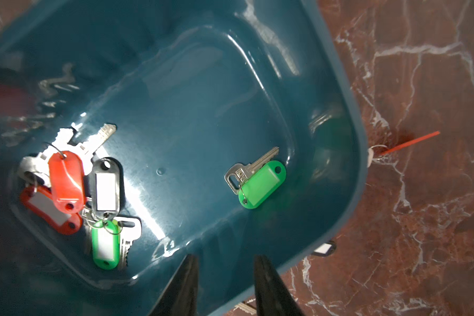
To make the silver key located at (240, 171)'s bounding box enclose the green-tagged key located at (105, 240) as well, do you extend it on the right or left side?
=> Left.
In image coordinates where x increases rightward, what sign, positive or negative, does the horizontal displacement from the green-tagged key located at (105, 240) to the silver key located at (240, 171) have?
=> Positive.
